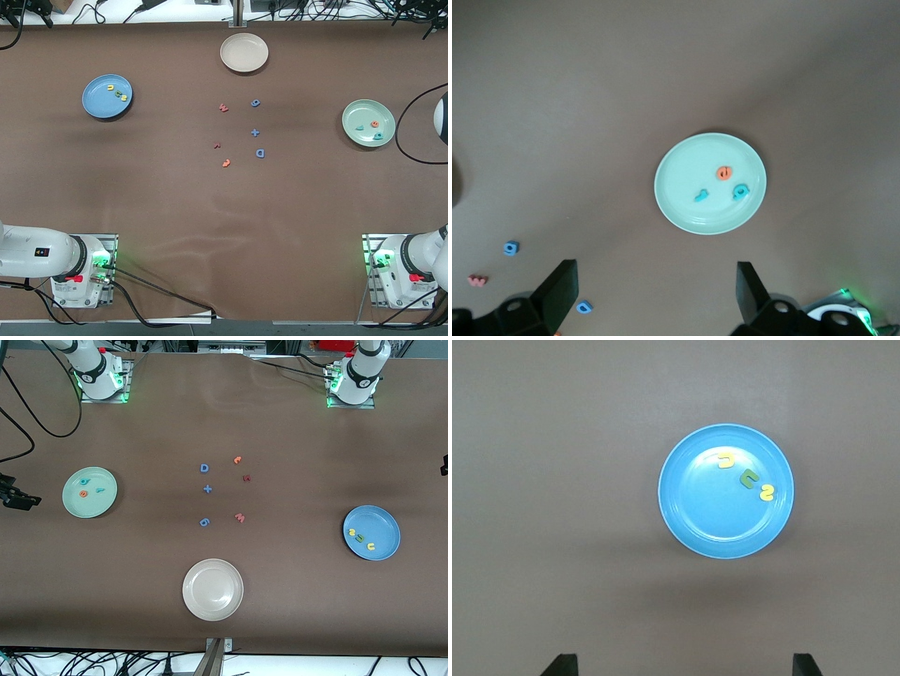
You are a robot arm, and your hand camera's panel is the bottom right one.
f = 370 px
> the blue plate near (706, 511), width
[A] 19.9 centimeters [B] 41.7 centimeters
A
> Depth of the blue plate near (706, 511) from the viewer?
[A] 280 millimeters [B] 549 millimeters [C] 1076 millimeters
B
